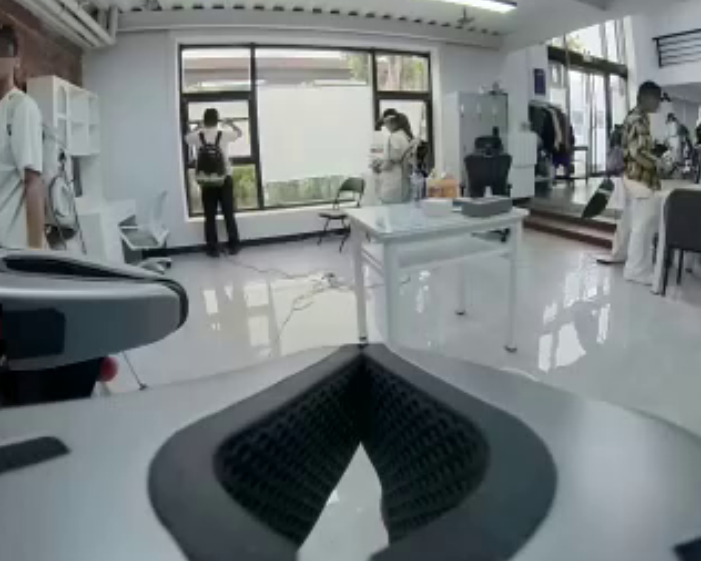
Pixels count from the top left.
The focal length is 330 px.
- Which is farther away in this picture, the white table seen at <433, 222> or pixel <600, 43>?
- Pixel <600, 43>
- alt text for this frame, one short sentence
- Wide-angle robot camera view of a bright indoor room with several people standing around.
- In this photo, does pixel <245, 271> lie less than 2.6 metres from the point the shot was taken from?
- No
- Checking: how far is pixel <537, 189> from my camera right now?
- 5.08 metres
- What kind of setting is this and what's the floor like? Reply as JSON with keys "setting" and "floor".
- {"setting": "indoor office or workshop-like room", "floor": "shiny, light-coloured"}
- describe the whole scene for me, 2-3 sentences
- A white table stands in the middle of the room with a few items on top, and a black folding chair is near the window behind it. One person with a black backpack faces the window, others stand farther right, and someone in a white top is at the left edge. Grey and black equipment fills the foreground, with cables lying on the floor beyond it.
